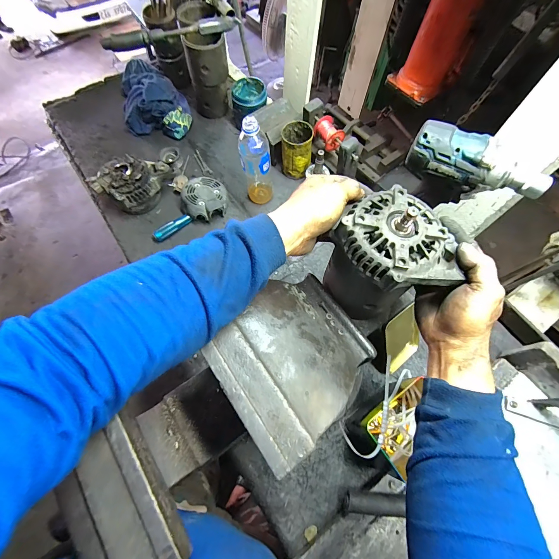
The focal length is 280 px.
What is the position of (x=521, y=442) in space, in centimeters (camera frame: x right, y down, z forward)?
(42.7, 28.8, 50.1)

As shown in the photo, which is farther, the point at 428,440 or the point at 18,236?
the point at 18,236

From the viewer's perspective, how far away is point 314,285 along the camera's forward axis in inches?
16.71

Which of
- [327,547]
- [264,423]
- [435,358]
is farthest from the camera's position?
[327,547]

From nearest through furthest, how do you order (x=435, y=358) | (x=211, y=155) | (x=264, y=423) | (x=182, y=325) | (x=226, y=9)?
(x=182, y=325) < (x=264, y=423) < (x=435, y=358) < (x=226, y=9) < (x=211, y=155)

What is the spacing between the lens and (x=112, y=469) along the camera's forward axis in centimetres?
25.1

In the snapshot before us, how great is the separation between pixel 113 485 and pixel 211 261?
213 millimetres

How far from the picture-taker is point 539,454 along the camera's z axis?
48.3 centimetres

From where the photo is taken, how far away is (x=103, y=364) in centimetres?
21.5

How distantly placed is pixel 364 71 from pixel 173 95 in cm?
69.3

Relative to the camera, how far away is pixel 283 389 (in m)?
0.290

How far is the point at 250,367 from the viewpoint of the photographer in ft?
0.965

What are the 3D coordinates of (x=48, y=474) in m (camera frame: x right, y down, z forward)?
(-0.148, 0.125, 0.181)

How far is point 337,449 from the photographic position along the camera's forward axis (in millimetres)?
498

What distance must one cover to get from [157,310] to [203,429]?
214mm

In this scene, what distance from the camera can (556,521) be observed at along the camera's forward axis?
444 mm

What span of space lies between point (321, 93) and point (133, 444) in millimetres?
2573

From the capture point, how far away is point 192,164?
2.483 ft

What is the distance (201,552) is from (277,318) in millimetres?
232

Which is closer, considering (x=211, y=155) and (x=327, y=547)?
(x=327, y=547)

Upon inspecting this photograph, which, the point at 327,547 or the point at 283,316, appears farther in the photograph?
the point at 327,547

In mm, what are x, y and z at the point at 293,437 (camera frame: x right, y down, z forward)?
(13, 148, 267)

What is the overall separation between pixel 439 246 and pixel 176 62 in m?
0.900
